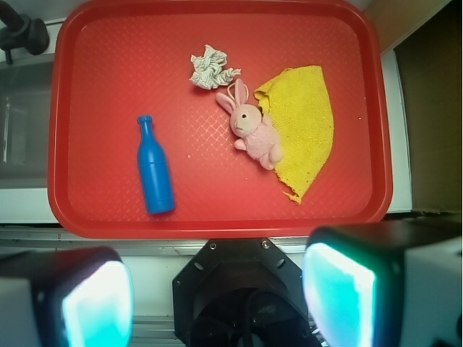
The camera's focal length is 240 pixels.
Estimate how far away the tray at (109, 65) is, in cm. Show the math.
Physical span ≈ 40.8 cm
Edges: (50, 119), (386, 119)
Span in the image = 386 - 50 = 336 px
Depth = focal length · physical span / span in the image = 240 · 40.8 / 336 = 29.1 cm
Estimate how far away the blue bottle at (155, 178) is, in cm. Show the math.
Physical span ≈ 10.9 cm
Edges: (144, 116), (162, 213)
Span in the image = √((162 - 144)² + (213 - 116)²) = 99 px
Depth = focal length · physical span / span in the image = 240 · 10.9 / 99 = 26.4 cm
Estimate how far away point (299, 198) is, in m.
0.284
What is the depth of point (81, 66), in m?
0.287
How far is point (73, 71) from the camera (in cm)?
28.6
